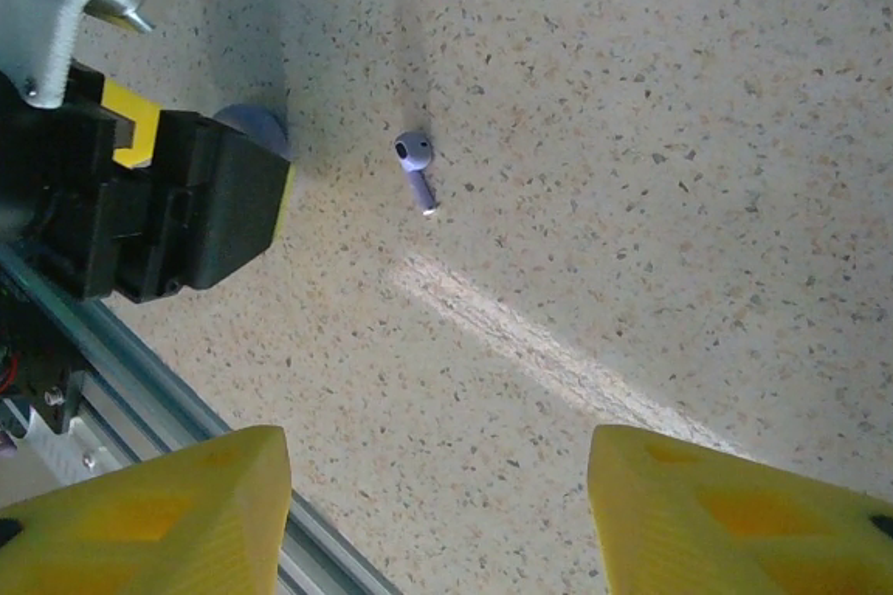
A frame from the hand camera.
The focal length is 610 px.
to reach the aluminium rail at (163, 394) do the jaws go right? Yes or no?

No.

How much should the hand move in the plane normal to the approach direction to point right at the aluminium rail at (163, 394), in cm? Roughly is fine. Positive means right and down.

[-17, 18]

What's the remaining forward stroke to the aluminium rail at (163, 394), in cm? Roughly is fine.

22

